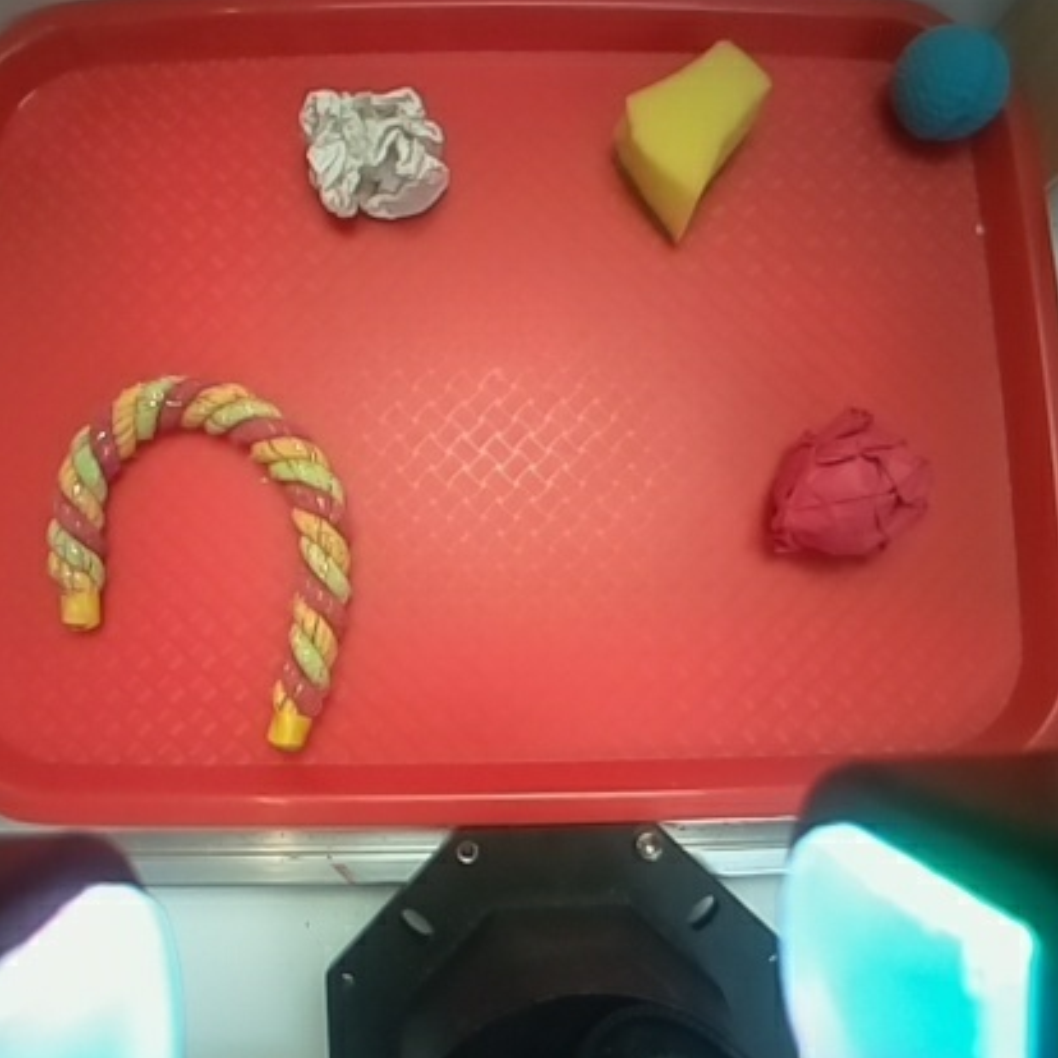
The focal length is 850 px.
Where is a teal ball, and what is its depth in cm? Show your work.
Pixel: (951, 77)
Opposite edges: (893, 83), (1008, 83)
Apparent size = 1008 - 893 = 115 px
Physical size ≈ 3.9 cm
Distance from the camera = focal length × physical size / apparent size = 850 × 3.9 / 115 = 28.8 cm
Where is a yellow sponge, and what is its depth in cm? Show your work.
Pixel: (686, 123)
Opposite edges: (639, 190), (733, 43)
Apparent size = √((733 - 639)² + (190 - 43)²) = 174 px
Physical size ≈ 6.1 cm
Distance from the camera = focal length × physical size / apparent size = 850 × 6.1 / 174 = 29.8 cm
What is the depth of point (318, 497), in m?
0.283
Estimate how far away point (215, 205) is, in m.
0.305
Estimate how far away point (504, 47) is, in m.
0.311
